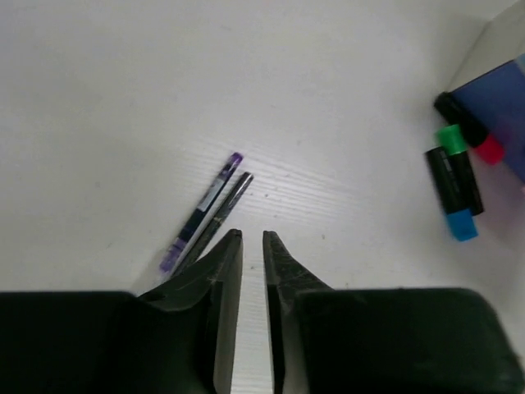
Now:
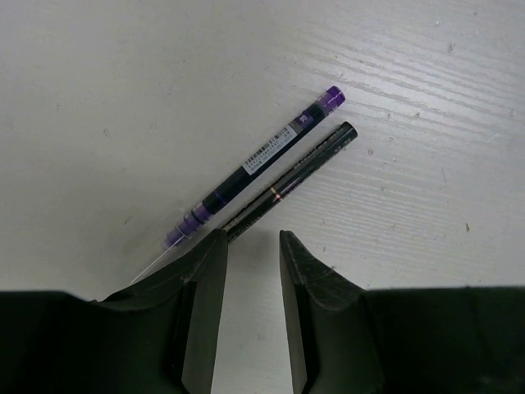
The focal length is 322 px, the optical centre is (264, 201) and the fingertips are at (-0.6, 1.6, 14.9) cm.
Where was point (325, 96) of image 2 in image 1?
[232, 158]
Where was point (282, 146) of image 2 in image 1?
[217, 190]
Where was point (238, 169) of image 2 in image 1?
[195, 211]
